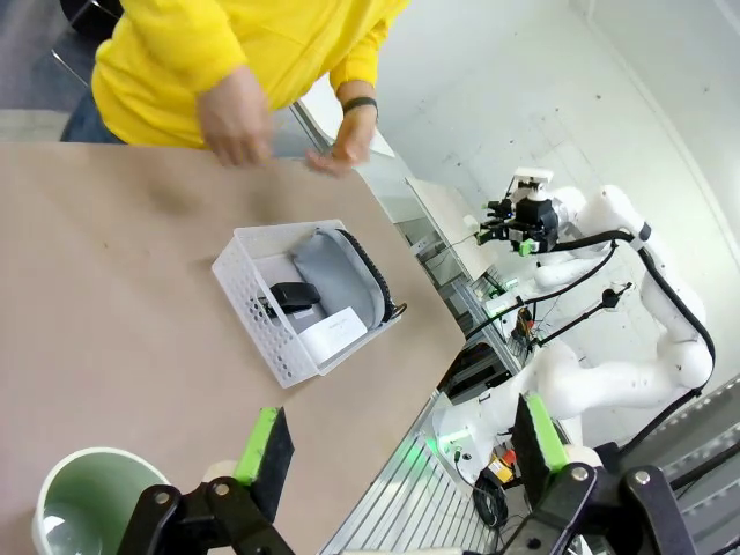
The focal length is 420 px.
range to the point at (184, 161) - 0.61 metres
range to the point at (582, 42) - 2.74 metres
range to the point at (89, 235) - 0.41 metres
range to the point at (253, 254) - 0.61 metres
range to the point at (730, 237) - 2.43 metres
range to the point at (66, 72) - 1.58 metres
